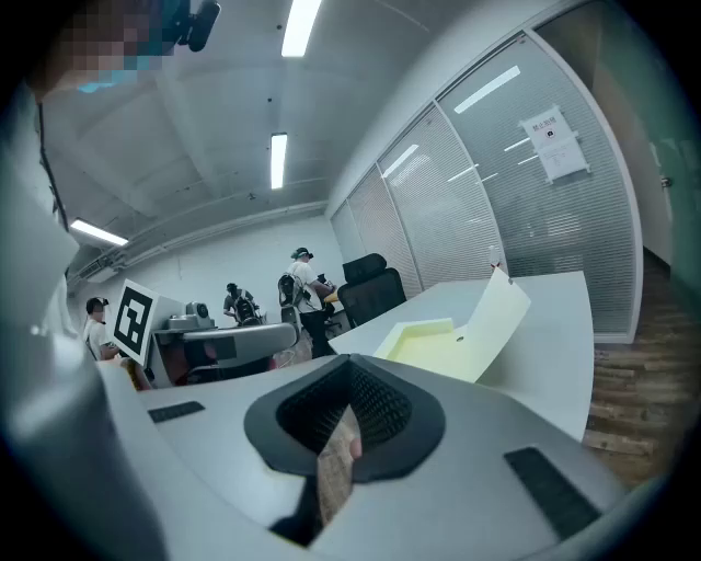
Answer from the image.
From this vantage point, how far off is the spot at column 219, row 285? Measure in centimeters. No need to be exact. approximately 296cm
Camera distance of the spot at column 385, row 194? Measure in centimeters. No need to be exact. approximately 204cm
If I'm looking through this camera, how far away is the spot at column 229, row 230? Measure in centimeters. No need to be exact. approximately 300cm
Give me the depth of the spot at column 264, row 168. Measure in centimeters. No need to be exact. approximately 267cm
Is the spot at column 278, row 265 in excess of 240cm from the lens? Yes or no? yes
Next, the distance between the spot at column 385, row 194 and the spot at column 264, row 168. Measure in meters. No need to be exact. approximately 2.44m
